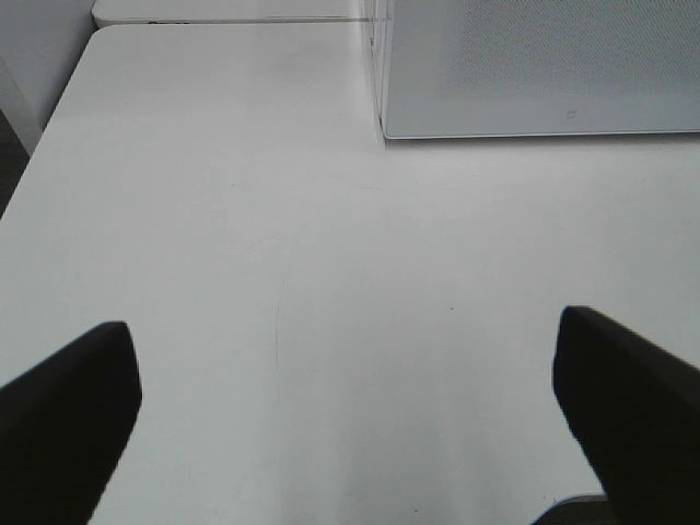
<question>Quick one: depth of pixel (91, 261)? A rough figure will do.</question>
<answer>Around 45 cm.</answer>
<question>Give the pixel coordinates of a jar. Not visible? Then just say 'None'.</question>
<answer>None</answer>
